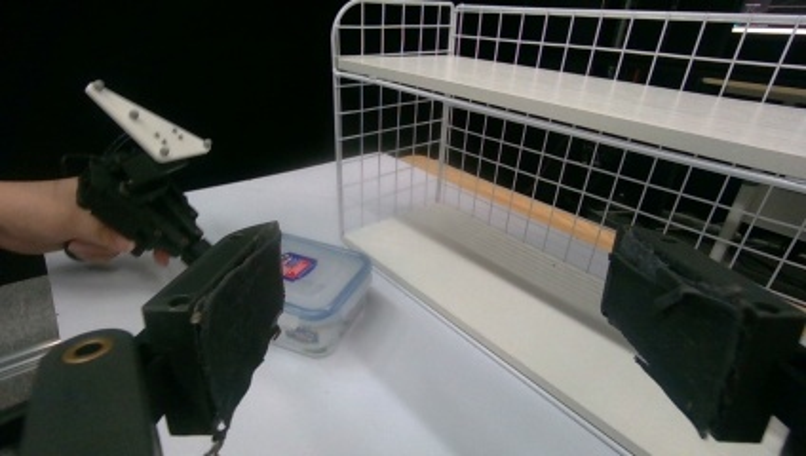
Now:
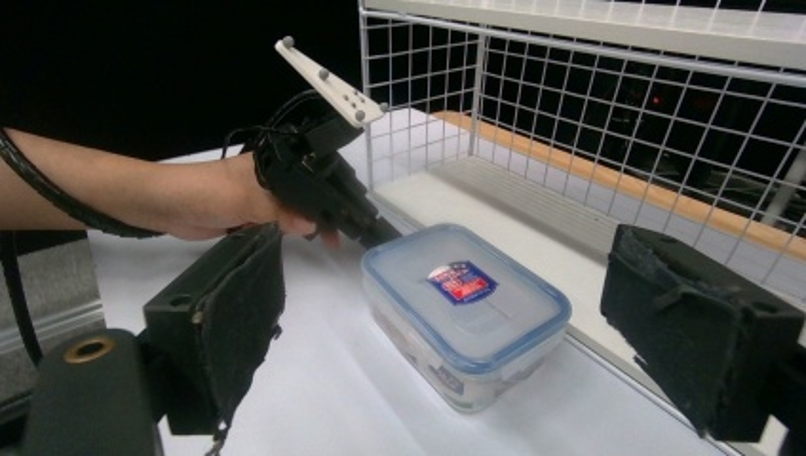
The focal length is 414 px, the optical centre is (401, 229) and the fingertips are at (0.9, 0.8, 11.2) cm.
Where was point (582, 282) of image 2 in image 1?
[538, 325]
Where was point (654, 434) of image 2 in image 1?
out of view
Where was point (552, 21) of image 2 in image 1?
[507, 98]
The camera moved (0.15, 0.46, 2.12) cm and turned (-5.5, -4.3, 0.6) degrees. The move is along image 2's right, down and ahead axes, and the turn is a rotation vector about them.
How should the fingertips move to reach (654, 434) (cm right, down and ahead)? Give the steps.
Match in image 1: out of view, so can't triangulate
Depth ~ 23.1 cm
Right of the camera ~ 14.3 cm
Down from the camera ~ 11.6 cm
Offset = (right, down, depth) - fingertips = (14.3, 11.6, 23.1) - (0.9, 0.8, 11.2) = (13.4, 10.8, 11.9) cm
Is that point where the fingertips would close? no
